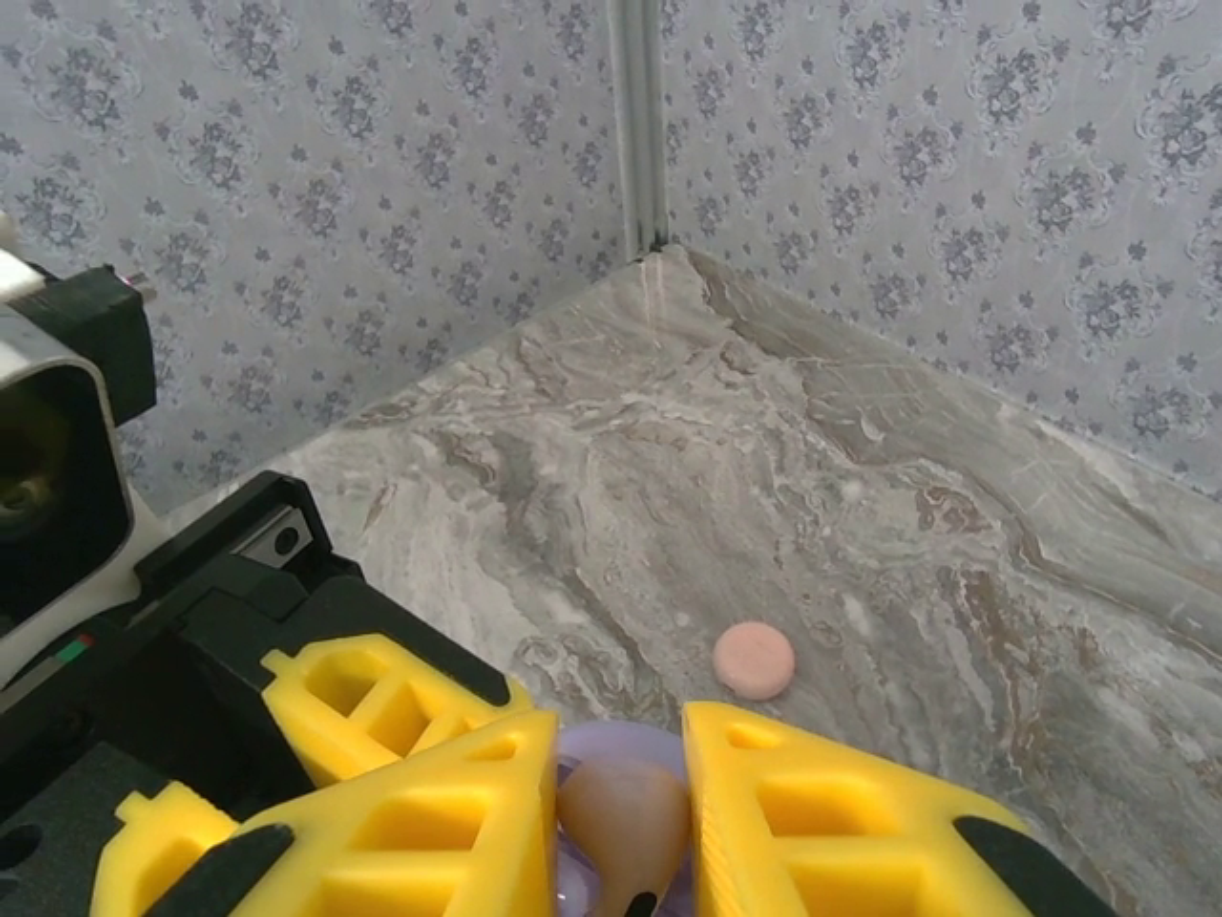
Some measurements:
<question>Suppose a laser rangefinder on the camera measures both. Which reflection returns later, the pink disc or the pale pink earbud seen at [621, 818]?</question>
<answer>the pink disc</answer>
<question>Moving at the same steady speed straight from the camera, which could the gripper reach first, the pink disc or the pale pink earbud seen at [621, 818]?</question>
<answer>the pale pink earbud</answer>
